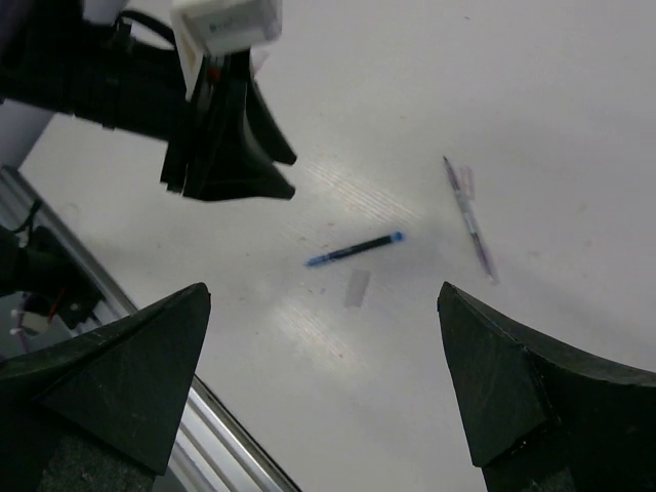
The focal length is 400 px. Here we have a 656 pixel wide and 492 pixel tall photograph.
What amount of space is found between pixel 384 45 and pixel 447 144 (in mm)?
163

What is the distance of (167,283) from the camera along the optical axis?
1.799ft

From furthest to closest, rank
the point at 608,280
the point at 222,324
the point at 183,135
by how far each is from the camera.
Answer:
1. the point at 222,324
2. the point at 608,280
3. the point at 183,135

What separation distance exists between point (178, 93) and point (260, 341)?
316 mm

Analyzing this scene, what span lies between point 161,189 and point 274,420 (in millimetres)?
365

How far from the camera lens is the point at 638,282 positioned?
35.5 cm

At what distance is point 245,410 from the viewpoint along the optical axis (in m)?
0.46

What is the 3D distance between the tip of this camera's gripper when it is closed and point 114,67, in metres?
0.19

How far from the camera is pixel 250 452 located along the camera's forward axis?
1.483 feet

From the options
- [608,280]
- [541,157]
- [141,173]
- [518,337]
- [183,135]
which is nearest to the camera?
[518,337]

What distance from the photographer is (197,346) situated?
0.459 feet

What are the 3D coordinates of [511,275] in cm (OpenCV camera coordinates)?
(17.3, 3.1, 39.4)

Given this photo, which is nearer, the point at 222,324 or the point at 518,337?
the point at 518,337

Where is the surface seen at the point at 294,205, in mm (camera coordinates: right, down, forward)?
(-51, -48, 501)

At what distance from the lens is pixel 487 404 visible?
4.03 inches

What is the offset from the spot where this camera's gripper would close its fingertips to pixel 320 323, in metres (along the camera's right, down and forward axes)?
(-0.012, 0.071, 0.306)

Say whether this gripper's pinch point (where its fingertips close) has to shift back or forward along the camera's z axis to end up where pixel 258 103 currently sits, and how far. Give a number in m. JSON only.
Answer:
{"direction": "forward", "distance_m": 0.138}

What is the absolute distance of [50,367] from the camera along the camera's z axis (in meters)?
0.07

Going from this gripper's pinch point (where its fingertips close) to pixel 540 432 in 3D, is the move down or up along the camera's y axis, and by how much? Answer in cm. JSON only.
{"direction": "down", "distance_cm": 1.7}

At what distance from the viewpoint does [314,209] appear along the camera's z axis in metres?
0.49

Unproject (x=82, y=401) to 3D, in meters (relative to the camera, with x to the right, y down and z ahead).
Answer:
(-0.049, 0.030, 0.077)

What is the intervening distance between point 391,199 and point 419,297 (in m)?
0.12

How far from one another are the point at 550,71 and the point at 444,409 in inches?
14.41

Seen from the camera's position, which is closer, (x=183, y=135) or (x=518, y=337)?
(x=518, y=337)

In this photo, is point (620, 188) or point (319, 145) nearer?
point (620, 188)

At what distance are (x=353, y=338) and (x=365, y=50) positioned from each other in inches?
14.12

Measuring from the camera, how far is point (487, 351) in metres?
0.10
